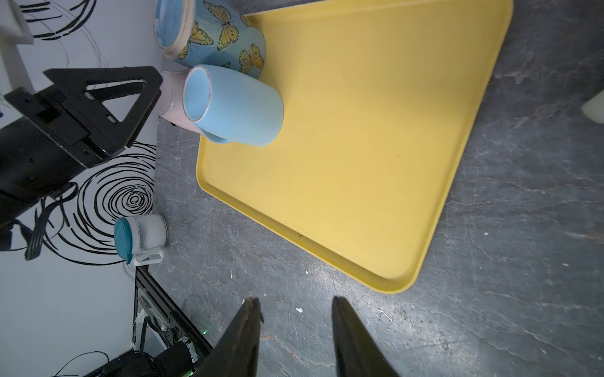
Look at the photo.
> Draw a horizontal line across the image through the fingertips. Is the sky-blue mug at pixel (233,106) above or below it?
Above.
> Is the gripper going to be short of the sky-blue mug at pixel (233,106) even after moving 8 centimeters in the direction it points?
Yep.
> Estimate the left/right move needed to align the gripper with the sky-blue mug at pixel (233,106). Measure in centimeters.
Left: 6.6 centimeters.
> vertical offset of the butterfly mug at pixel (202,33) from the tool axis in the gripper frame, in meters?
Up: 0.125 meters.
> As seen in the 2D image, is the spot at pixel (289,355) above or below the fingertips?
Below.
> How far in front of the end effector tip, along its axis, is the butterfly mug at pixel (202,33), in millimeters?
Around 217 millimeters.
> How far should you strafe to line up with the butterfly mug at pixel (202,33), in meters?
Left: 0.098 meters.
